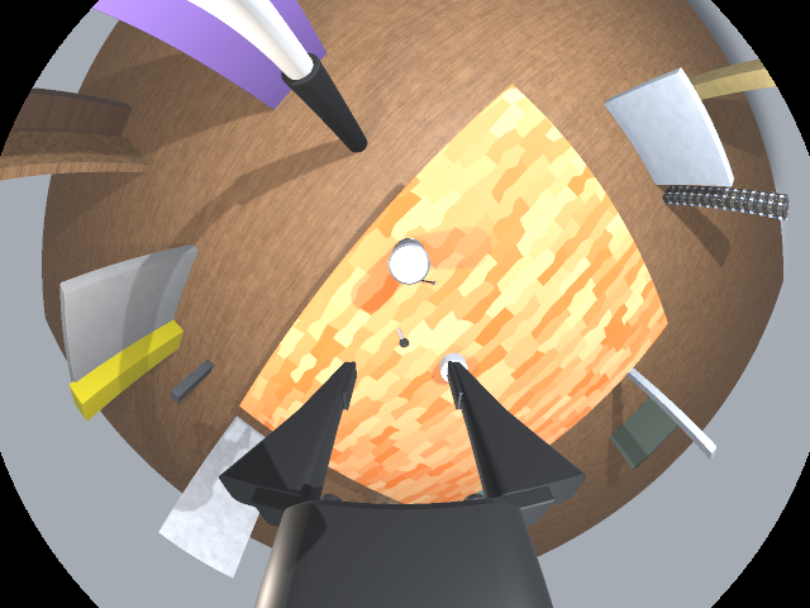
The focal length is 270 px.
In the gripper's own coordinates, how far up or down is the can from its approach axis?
up 0.6 inches
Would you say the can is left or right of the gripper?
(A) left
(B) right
(B)
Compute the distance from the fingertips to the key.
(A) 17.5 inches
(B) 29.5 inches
(A)
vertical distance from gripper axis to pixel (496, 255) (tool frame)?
up 0.6 inches
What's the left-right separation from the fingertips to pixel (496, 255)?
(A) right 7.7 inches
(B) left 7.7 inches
(A)
